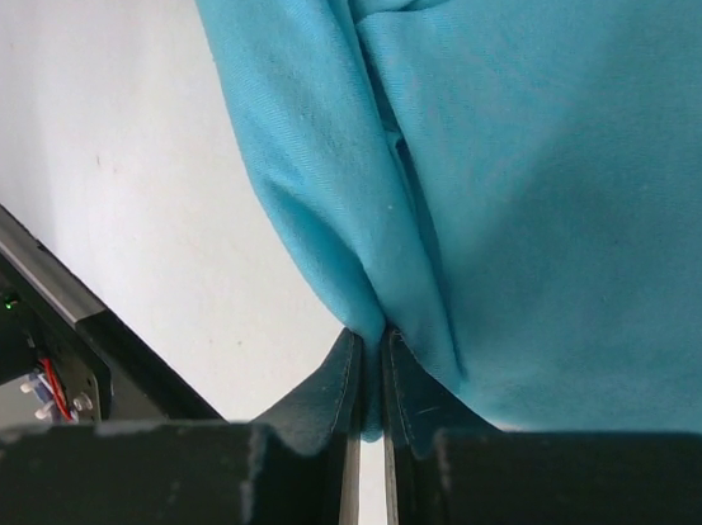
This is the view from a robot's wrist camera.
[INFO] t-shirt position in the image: <537, 164>
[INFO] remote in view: N
